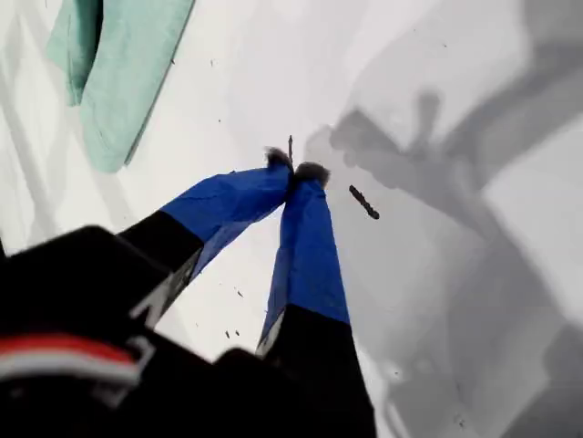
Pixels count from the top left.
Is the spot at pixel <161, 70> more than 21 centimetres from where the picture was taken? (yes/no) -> Yes
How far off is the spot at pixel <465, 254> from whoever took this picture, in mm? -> 169 millimetres
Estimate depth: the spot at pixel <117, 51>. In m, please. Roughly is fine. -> 0.29 metres
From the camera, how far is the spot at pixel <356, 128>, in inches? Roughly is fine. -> 7 inches
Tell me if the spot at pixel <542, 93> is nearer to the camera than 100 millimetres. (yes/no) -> No
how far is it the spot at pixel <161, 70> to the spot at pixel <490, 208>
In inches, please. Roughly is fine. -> 8 inches
